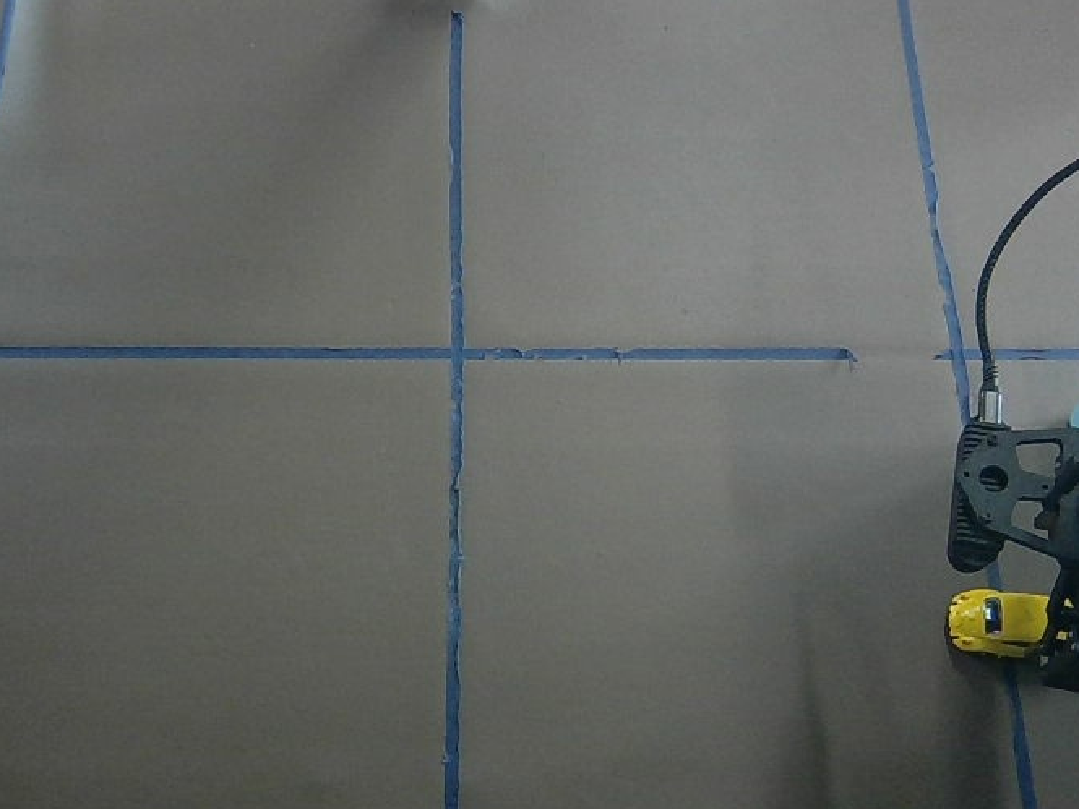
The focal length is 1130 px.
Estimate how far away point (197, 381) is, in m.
0.891
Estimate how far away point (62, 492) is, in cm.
85.7
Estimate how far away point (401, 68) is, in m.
0.991
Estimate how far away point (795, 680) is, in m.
0.807
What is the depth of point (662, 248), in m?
0.934
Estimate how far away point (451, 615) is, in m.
0.823
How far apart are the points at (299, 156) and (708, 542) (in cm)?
47.2
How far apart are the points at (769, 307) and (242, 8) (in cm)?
54.2
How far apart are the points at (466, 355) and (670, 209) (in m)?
0.217
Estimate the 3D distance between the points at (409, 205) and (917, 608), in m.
0.511
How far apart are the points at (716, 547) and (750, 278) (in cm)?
23.6
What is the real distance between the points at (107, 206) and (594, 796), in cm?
61.2
